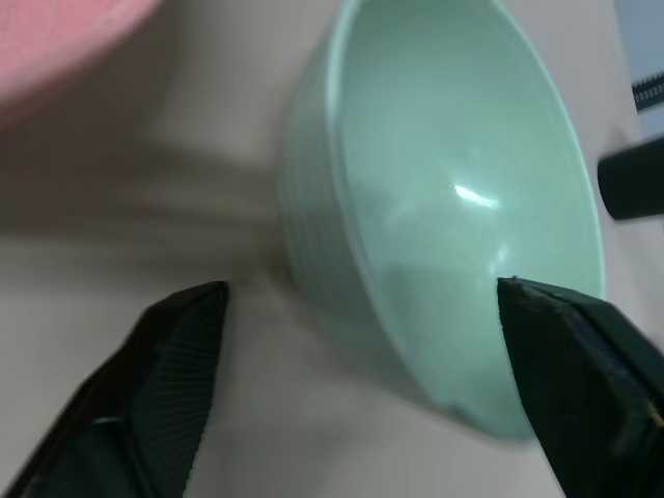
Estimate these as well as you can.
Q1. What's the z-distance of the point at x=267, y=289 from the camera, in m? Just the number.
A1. 0.111

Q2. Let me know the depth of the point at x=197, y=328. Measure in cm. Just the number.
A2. 8.1

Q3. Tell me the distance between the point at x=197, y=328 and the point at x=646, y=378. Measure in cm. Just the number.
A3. 7.5

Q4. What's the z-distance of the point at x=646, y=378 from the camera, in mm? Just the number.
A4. 59

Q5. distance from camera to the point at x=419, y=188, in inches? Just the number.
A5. 6.2

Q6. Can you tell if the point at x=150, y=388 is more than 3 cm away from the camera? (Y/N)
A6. Y

